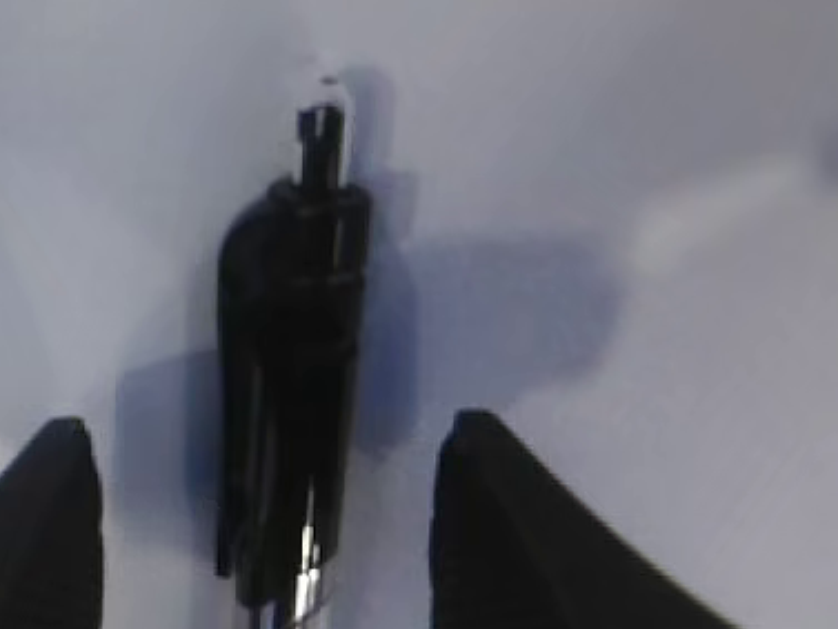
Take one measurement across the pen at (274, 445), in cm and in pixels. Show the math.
Real size ≈ 1.5 cm
Opposite edges: (219, 440), (348, 452)
Apparent size = √((348 − 219)² + (452 − 440)²) = 130 px
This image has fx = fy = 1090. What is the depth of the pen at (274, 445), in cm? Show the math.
Distance = focal length × real size ÷ apparent size = 1090 × 1.5 ÷ 130 = 12.6 cm
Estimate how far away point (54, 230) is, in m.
0.12
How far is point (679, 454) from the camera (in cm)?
13.2
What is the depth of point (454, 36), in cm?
11.7
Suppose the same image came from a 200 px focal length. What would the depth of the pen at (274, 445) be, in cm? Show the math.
Distance = focal length × real size ÷ apparent size = 200 × 1.5 ÷ 130 = 2.3 cm
